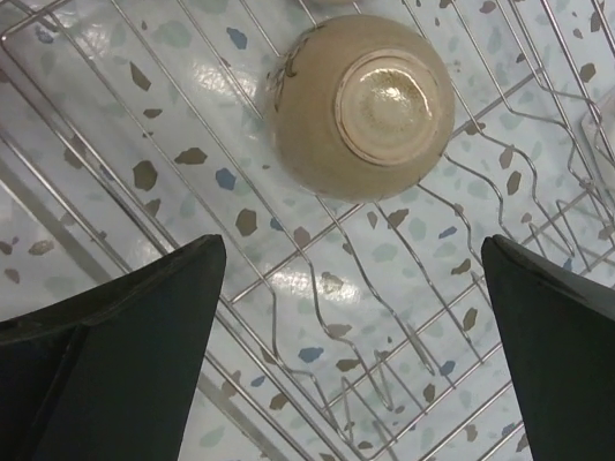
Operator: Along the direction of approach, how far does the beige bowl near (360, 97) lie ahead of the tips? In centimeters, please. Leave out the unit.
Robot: 10.0
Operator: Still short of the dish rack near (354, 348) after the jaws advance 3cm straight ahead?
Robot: Yes.
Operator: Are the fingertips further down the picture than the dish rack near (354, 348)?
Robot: No.
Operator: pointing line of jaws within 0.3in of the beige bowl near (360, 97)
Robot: No.
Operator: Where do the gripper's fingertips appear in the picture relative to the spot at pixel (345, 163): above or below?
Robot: Below.
